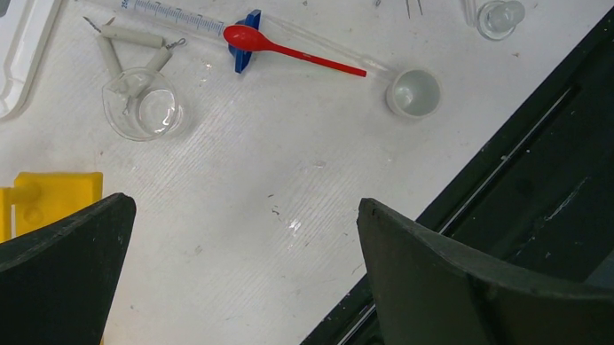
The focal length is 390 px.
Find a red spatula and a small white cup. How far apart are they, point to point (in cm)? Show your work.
Red spatula: pixel (241, 35), depth ≈ 30.6 cm
Small white cup: pixel (414, 91), depth ≈ 36.3 cm
Difference across the image ≈ 16.6 cm
Depth difference = 36.3 - 30.6 = 5.7 cm
Total distance = sqrt(difference across the image^2 + depth difference^2) = sqrt(16.6^2 + 5.7^2) = 17.6 cm
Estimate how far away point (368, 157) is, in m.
0.373
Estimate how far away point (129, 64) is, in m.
0.362
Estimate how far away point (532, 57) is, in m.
0.373
